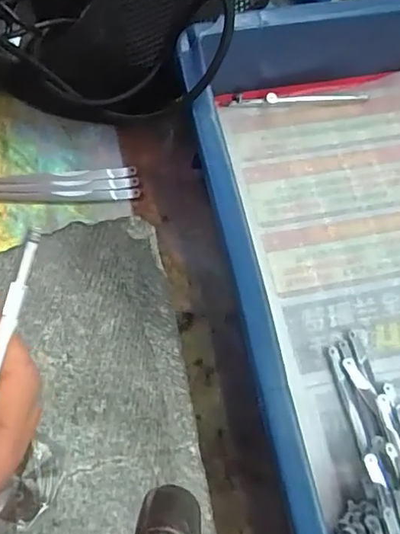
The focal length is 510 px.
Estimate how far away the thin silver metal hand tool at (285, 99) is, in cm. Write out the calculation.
Opposite edges: (230, 100), (369, 96)
Physical size across the view ≈ 10.1 cm
Size in the image = √((369 - 230)² + (100 - 96)²) = 139 px
Depth = focal length · physical size / size in the image = 510 · 10.1 / 139 = 37.1 cm
